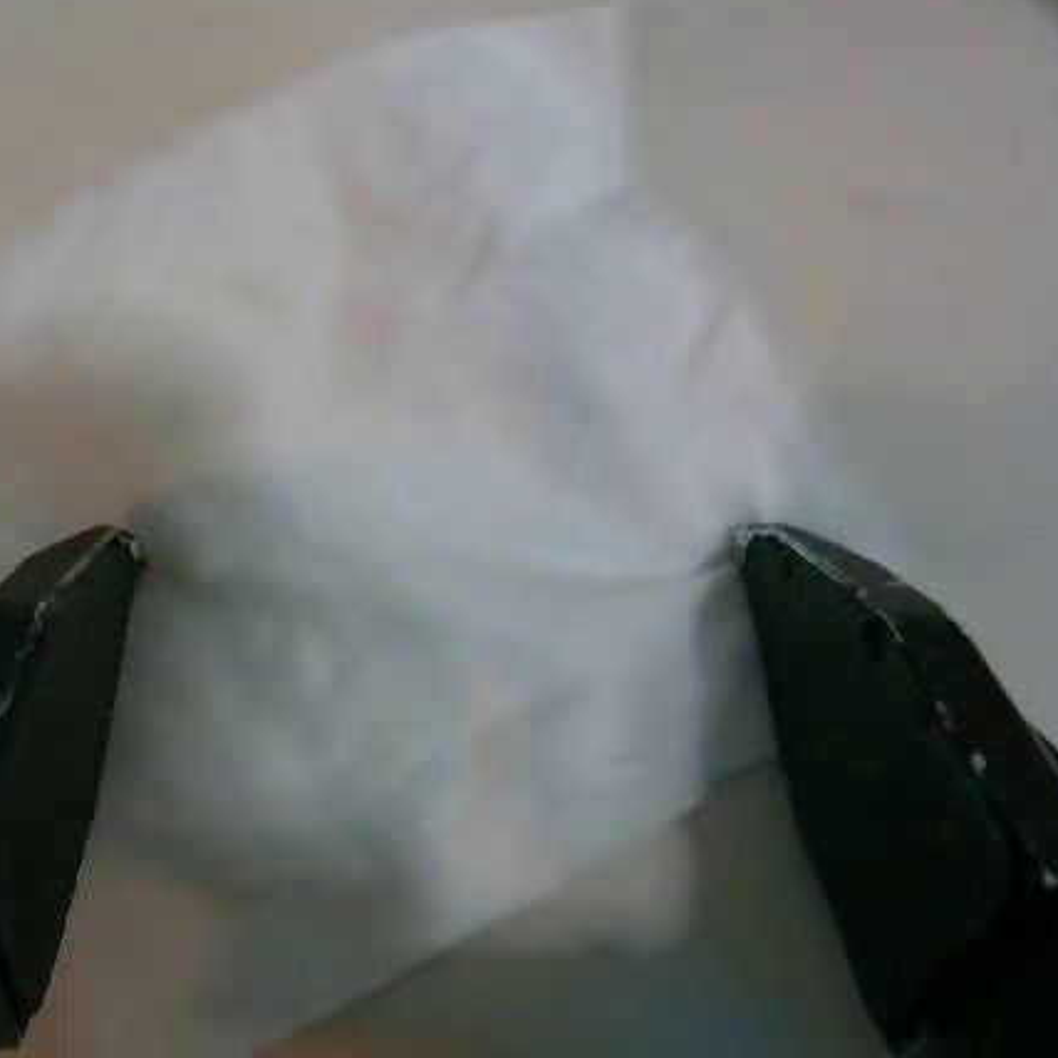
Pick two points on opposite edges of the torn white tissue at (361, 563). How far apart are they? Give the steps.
Physical size ≈ 9.1 cm
Endpoints: (173, 150), (518, 905)
Apparent size = √((518 - 173)² + (905 - 150)²) = 830 px
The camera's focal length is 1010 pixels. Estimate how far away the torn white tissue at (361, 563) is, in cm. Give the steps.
Depth = focal length · physical size / apparent size = 1010 · 9.1 / 830 = 11.1 cm
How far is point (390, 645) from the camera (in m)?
0.10
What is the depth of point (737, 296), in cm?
11.6
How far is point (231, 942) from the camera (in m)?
0.09
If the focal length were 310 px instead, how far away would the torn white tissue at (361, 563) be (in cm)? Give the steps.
Depth = focal length · physical size / apparent size = 310 · 9.1 / 830 = 3.4 cm
